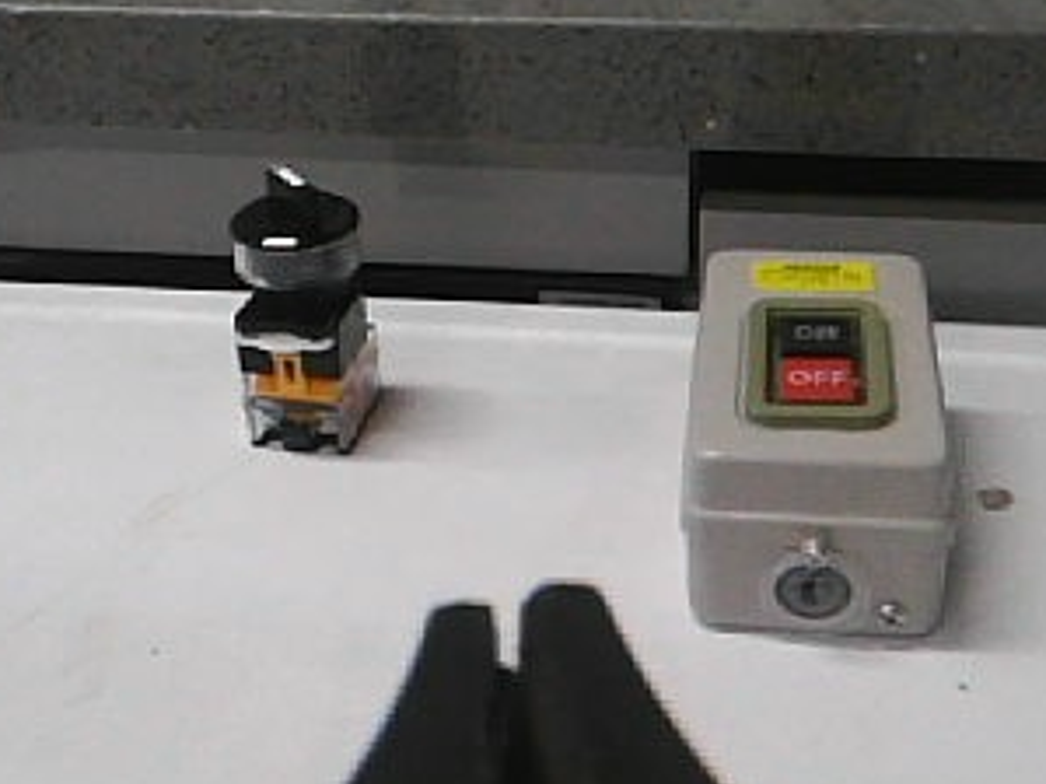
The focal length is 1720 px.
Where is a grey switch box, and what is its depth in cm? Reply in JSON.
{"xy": [816, 453], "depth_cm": 37.2}
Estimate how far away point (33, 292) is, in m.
0.56
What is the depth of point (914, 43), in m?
0.47
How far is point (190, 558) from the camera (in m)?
0.43
